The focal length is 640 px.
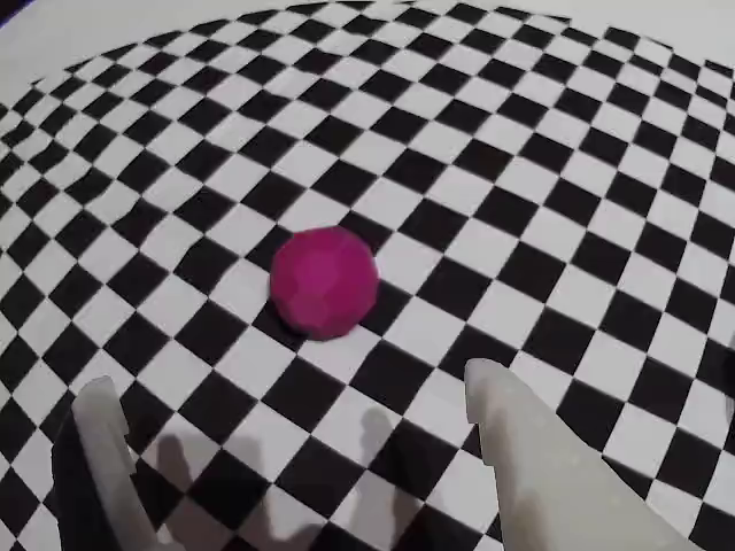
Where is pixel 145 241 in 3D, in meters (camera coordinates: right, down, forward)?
(-0.105, -0.011, 0.227)

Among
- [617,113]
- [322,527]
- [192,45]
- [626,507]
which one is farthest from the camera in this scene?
[192,45]

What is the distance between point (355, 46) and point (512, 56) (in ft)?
0.261

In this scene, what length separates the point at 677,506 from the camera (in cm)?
16.9

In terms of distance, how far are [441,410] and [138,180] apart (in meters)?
0.161

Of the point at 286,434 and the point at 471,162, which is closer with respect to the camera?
the point at 286,434

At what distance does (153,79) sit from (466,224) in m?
0.183

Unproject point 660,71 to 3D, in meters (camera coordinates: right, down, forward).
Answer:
(0.132, -0.106, 0.297)

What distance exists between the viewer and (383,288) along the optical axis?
0.710 ft

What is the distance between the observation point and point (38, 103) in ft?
0.925

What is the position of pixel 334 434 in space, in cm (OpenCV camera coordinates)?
(-2.4, 5.0, 18.5)

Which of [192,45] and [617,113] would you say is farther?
[192,45]

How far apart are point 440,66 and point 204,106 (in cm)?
11.4

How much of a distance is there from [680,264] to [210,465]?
0.601ft

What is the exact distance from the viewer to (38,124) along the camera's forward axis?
0.889 ft

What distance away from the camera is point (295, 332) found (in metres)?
0.206

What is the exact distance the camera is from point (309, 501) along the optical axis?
172 mm

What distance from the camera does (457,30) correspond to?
0.311 metres

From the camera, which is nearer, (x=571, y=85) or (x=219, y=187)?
(x=219, y=187)

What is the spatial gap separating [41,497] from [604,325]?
206 millimetres

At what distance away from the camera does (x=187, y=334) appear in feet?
0.669

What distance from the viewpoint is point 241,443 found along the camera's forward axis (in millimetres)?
182

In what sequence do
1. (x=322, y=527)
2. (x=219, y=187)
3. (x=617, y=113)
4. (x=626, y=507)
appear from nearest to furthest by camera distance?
(x=626, y=507)
(x=322, y=527)
(x=219, y=187)
(x=617, y=113)
